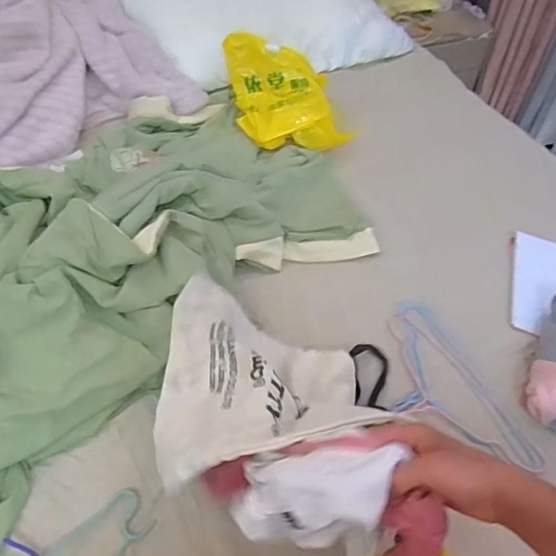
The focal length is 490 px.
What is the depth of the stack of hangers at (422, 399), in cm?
67.0
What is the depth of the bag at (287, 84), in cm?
98.4
